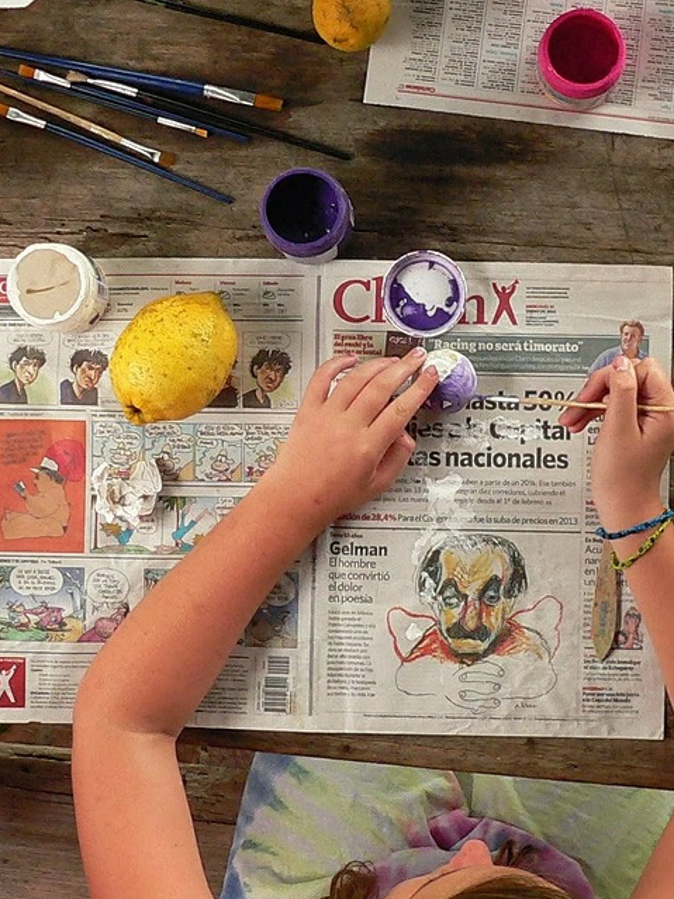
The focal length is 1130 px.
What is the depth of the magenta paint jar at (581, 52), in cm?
121.4
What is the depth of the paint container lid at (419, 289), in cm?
120.3
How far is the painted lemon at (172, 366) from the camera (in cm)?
114.3
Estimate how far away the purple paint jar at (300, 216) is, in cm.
118.2
